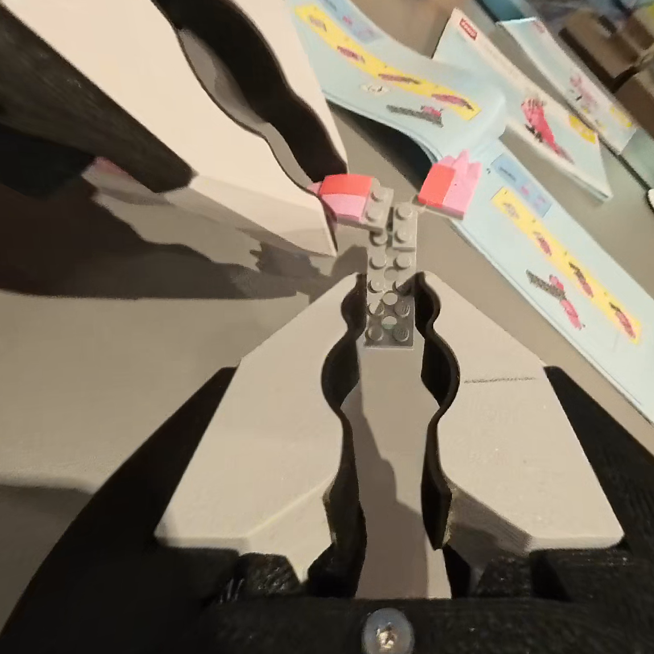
[request] What's the depth of the long grey plate seen at <389, 287> in this frame?
[A] 20.9 cm
[B] 14.5 cm
[C] 7.0 cm
[D] 10.0 cm
[reply] [B]
[request] Taking 80 cm as the threshold, is the surface at <530, 169> beyond it from the camera?
[A] Yes
[B] No
[reply] [B]
[request] How far back from the lens is the surface at <49, 50>?
[A] 16.9 cm
[B] 8.6 cm
[reply] [B]
[request] Say whether the surface at <21, 416> is located less than 8.9 cm from the camera that shot this.
[A] No
[B] Yes
[reply] [A]
[request] Camera-wise, the surface at <180, 349> or the surface at <556, 495>, which is closer?
[A] the surface at <180, 349>
[B] the surface at <556, 495>
[reply] [B]
[request] Is the camera closer to the surface at <114, 275> than to the surface at <61, 416>?
[A] Yes
[B] No
[reply] [B]
[request] Distance between the long grey plate seen at <389, 287> and the surface at <556, 495> please
[A] 8.9 cm
[B] 77.4 cm
[C] 18.4 cm
[D] 37.7 cm
[reply] [A]
